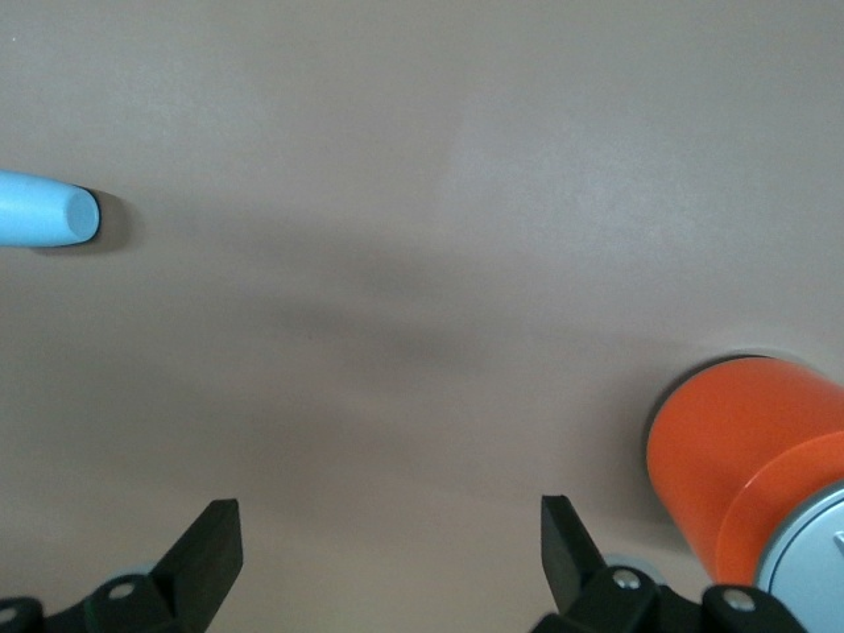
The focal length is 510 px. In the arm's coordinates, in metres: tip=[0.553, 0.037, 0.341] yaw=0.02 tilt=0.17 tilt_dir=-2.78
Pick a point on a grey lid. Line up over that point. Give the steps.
Grey lid: at (816, 554)
Going straight down, the gripper lands at: (468, 318)
Gap right in the picture ≈ 0.213 m
Gap up in the picture ≈ -0.096 m
Picture right, in the arm's axes = (cos(yaw), sin(yaw)) = (cos(0.02), sin(0.02)) = (1.000, 0.020)
Picture up, in the arm's axes = (-sin(yaw), cos(yaw)) = (-0.020, 1.000)
Move = gap right * picture right + gap up * picture up = 0.213 * (1.000, 0.020) + (-0.096) * (-0.020, 1.000) = (0.215, -0.092) m
New position = tip + move = (0.553, 0.037) + (0.215, -0.092) = (0.768, -0.055) m
Length of the move = sqrt(0.215^2 + (-0.092)^2) = 0.234 m
Lined up before the move (within 0.02 m)? 0.234 >= 0.02, so no
